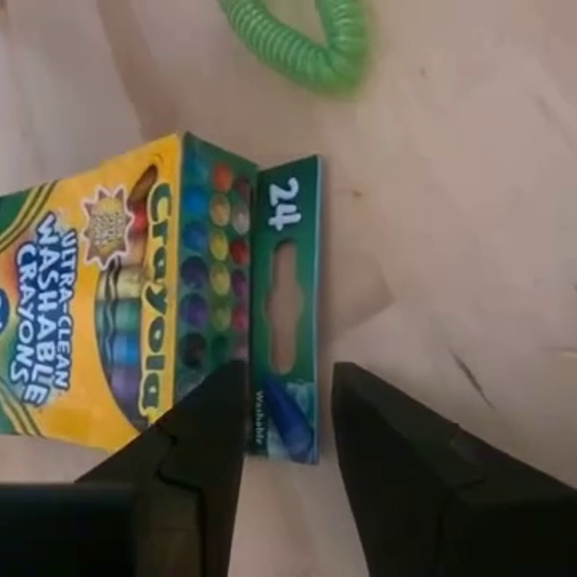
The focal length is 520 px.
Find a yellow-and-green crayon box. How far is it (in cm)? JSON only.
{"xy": [104, 278], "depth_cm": 11.9}
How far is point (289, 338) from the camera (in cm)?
11.6
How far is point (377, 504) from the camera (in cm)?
7.9
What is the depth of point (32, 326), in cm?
13.5
